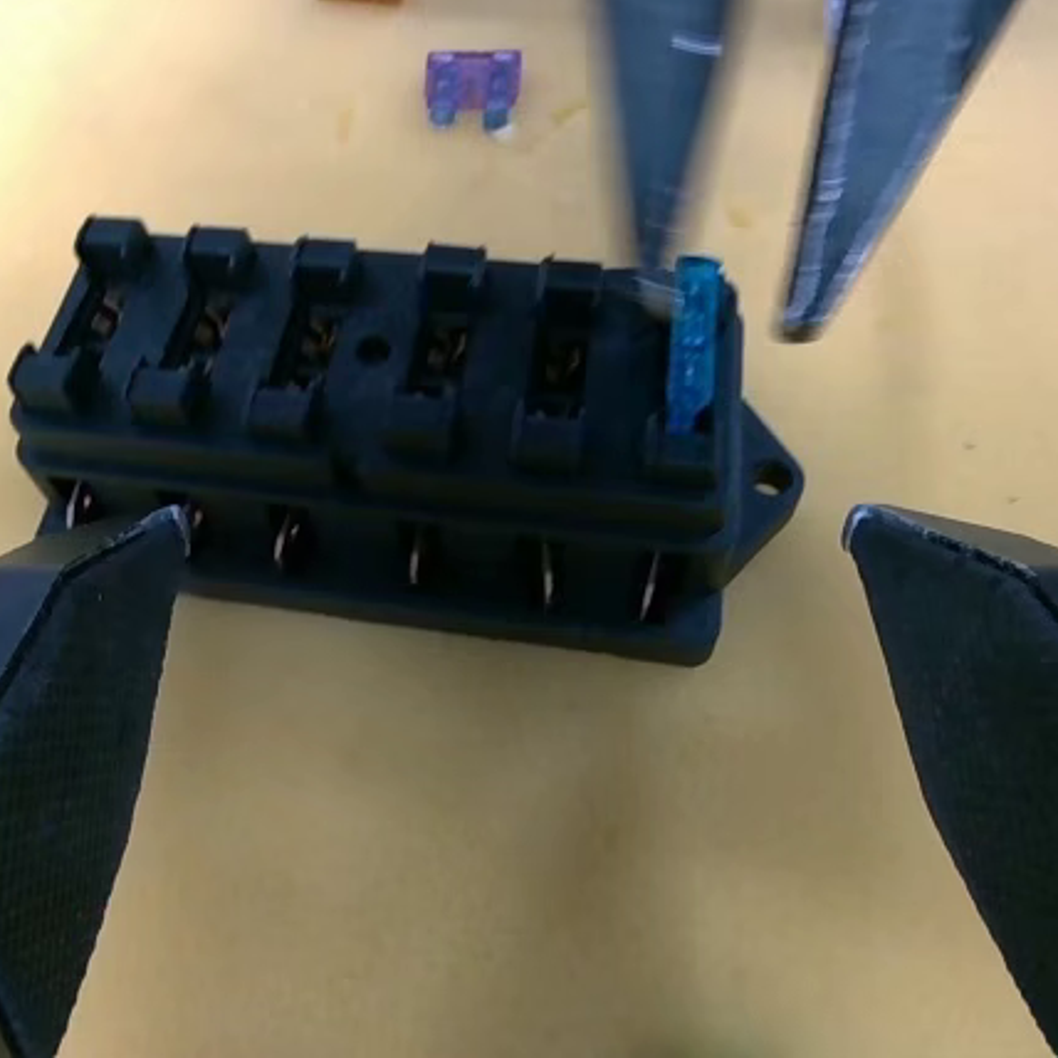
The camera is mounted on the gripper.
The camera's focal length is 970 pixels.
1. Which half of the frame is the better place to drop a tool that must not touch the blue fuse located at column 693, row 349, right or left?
Left
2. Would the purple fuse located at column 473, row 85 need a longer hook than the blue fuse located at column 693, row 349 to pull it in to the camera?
Yes
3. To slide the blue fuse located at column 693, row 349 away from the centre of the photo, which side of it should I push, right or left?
Left
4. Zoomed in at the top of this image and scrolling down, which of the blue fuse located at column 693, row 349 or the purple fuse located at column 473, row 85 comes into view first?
The purple fuse
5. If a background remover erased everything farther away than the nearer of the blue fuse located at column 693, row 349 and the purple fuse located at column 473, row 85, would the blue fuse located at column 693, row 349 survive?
Yes
